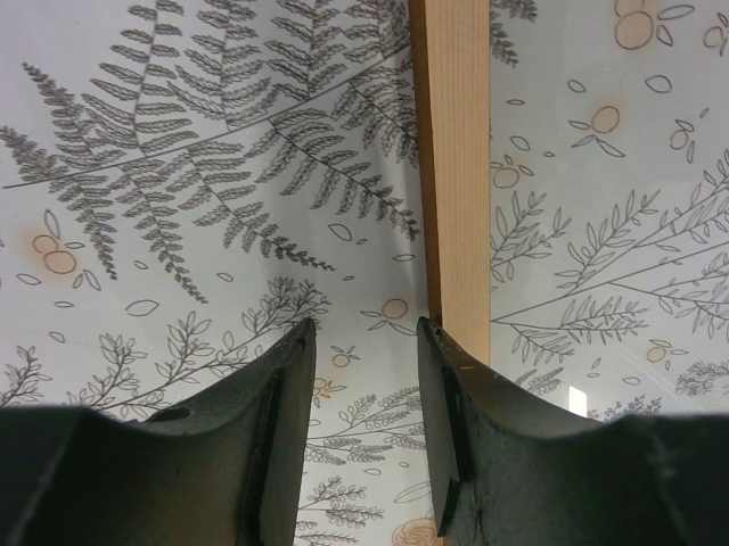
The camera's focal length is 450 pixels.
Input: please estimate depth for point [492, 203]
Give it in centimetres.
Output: 14.1 centimetres
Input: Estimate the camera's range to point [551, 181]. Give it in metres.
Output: 0.140 metres
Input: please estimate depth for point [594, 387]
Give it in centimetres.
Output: 17.8 centimetres
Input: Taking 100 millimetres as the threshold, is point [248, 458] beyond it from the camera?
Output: nope
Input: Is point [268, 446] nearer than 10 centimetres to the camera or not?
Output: yep
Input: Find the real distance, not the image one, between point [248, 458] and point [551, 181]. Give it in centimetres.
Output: 12.0 centimetres
